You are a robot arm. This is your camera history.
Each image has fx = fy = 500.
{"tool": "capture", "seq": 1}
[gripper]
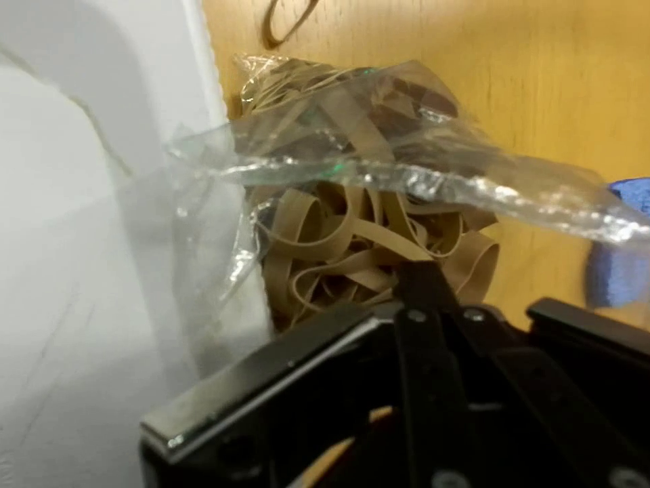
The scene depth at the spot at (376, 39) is 35.2 cm.
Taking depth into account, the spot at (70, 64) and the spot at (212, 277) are 8.2 cm apart.
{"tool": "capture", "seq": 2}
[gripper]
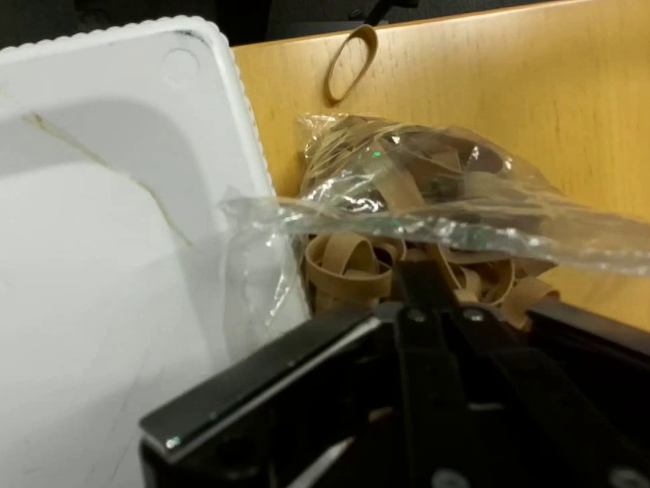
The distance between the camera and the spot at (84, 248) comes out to 18.8 cm.
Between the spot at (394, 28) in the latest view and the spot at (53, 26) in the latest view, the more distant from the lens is the spot at (53, 26) in the latest view.
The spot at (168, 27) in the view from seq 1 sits 16.1 cm from the camera.
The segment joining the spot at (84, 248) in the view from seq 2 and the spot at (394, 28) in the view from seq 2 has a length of 26.4 cm.
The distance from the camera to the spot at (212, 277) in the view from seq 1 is 18.1 cm.
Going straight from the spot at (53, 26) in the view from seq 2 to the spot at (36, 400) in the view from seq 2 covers 107.2 cm.
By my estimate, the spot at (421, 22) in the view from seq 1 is 36.0 cm from the camera.
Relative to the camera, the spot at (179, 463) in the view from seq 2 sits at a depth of 8.1 cm.
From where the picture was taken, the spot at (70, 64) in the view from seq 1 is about 15.7 cm away.
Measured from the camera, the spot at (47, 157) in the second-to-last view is 16.2 cm away.
